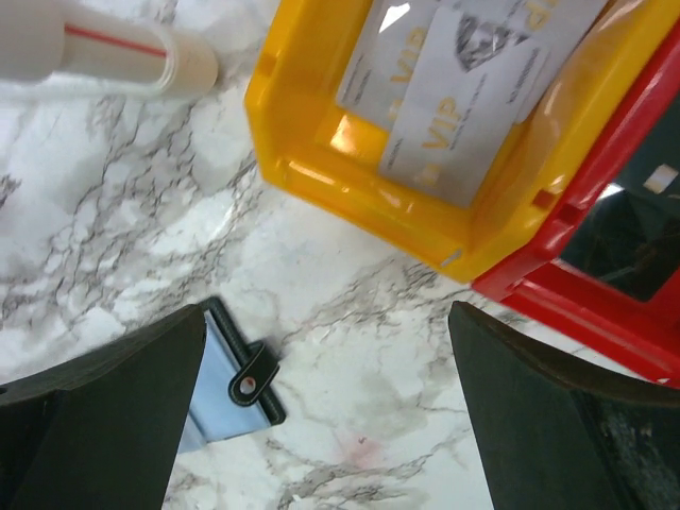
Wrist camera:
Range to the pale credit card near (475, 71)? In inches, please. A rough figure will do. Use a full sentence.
The estimated depth of the pale credit card near (475, 71) from the camera is 8 inches.
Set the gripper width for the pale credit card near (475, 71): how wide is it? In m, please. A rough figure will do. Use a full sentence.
From the image, the width of the pale credit card near (475, 71) is estimated at 0.05 metres.
